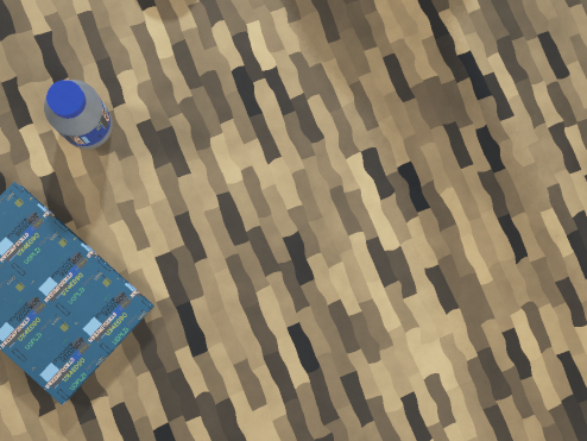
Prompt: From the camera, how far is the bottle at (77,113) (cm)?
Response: 64.0 cm, roughly.

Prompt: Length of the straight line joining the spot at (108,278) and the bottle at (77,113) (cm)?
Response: approx 15.6 cm

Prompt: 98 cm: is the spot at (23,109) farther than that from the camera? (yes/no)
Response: No

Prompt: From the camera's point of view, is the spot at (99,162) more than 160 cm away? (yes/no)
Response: No

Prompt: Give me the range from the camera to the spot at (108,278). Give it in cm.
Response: 70.0 cm or so.

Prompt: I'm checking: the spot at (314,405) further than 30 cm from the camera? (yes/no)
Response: Yes

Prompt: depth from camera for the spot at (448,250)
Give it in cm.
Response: Somewhere near 75.5 cm.

